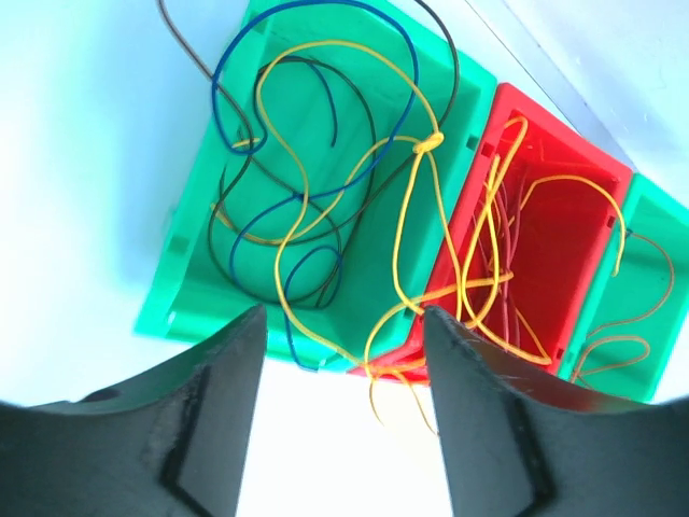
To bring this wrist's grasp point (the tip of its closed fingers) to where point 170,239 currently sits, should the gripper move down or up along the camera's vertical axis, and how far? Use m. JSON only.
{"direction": "up", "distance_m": 0.026}

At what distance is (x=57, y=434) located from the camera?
48 millimetres

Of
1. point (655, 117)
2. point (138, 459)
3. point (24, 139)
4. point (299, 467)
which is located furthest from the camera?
point (655, 117)

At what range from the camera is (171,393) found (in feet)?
0.248

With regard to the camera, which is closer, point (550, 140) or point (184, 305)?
point (184, 305)

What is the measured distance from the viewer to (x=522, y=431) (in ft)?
0.235

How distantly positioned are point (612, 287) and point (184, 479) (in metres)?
0.380

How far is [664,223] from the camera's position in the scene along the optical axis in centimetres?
29.9

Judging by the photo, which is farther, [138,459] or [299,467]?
[299,467]

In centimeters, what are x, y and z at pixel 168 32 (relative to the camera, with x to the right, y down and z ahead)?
(-9.1, -11.6, 21.1)

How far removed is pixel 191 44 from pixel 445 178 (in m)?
0.147

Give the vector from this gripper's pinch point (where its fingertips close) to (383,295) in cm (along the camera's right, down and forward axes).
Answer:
(2.1, 0.0, 7.3)

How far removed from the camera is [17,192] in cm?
19.9

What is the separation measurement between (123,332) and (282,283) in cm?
9.2

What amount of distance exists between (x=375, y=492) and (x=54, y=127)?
32.5cm

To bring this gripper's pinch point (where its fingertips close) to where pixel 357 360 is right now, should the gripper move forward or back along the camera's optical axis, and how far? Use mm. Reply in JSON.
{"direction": "forward", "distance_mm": 77}

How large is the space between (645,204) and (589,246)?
2.18 inches

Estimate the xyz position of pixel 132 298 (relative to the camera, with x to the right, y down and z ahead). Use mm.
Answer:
(-118, 20, 229)

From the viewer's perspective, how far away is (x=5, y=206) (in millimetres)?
198

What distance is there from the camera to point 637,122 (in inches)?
13.51

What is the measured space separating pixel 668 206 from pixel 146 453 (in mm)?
332

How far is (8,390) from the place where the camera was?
0.214 m

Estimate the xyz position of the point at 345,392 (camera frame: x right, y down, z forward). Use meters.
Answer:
(-0.002, 0.093, 0.300)

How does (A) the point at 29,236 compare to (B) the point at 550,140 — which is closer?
(A) the point at 29,236

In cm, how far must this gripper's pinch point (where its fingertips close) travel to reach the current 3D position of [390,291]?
7.3

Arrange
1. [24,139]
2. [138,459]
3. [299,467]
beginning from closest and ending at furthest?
[138,459]
[24,139]
[299,467]

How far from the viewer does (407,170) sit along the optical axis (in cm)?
23.9
